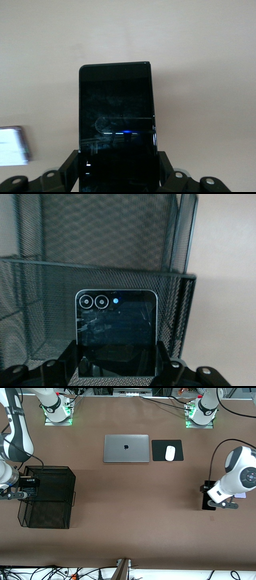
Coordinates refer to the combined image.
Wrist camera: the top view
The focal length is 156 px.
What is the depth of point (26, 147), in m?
0.333
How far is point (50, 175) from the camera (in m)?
0.109
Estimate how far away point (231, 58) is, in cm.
27.6
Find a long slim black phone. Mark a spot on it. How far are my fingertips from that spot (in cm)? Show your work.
Where the fingertips would meet: at (119, 156), depth ≈ 16.4 cm
Long slim black phone: at (116, 114), depth ≈ 13.6 cm
Forward = object depth - fingertip depth = 13.6 - 16.4 = -2.8 cm
Right of the fingertips ≈ 0.0 cm
Down from the fingertips ≈ -4.8 cm
Straight-line distance = √(forward² + right² + down²) = √((-2.8)² + 0.0² + (-4.8)²) = 5.6 cm
